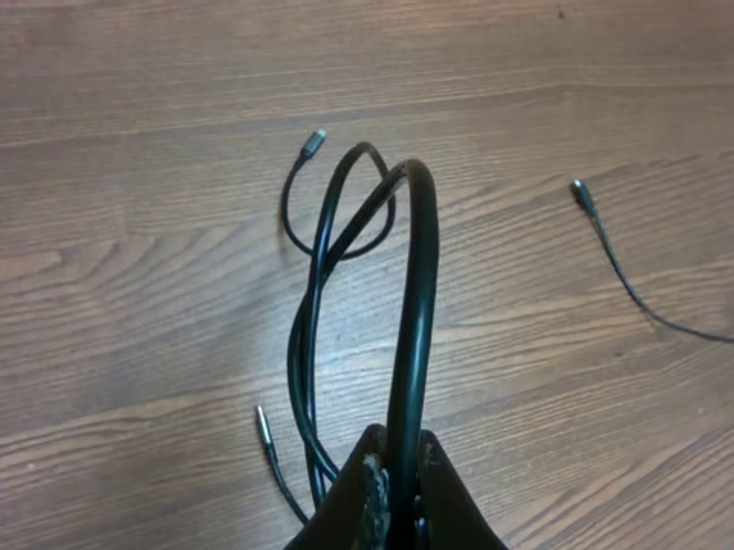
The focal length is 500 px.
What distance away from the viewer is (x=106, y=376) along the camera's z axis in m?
0.372

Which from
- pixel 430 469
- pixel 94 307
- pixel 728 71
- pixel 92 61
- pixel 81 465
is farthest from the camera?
pixel 728 71

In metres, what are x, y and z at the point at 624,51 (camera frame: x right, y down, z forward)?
(0.302, -0.263, 0.556)

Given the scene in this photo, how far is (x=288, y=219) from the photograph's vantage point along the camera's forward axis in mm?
427

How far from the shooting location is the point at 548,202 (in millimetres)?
483

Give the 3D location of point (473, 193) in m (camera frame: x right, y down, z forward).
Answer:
(0.102, -0.078, 0.469)

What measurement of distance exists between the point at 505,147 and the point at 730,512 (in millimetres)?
413

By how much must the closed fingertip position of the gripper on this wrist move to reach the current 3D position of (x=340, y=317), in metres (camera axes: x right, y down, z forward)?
(-0.028, 0.001, 0.320)

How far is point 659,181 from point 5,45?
0.622 m

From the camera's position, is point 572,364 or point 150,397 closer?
point 150,397

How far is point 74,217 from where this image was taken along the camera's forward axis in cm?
39.4

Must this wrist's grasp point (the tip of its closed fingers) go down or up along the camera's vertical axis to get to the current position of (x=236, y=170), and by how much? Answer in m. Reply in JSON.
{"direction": "up", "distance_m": 0.122}

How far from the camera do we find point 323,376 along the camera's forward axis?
40.0 cm

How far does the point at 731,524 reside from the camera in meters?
0.438

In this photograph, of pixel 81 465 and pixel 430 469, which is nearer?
pixel 430 469

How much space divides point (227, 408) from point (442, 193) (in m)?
0.262

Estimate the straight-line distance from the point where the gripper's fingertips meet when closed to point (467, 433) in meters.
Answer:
0.341

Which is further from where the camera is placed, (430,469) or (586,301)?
(586,301)

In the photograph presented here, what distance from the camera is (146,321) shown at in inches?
15.18

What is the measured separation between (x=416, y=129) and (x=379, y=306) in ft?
0.582

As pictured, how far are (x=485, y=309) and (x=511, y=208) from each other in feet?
0.347

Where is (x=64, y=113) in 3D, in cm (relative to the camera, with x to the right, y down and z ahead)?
(-23.9, -12.8, 41.3)

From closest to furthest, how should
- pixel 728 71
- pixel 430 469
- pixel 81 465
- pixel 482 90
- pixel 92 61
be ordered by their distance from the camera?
pixel 430 469, pixel 81 465, pixel 92 61, pixel 482 90, pixel 728 71

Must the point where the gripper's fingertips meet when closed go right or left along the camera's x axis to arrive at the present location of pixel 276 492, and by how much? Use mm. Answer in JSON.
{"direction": "left", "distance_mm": 73}

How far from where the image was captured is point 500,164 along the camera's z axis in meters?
0.483

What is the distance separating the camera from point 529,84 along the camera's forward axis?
515 millimetres

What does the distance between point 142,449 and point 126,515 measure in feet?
0.142
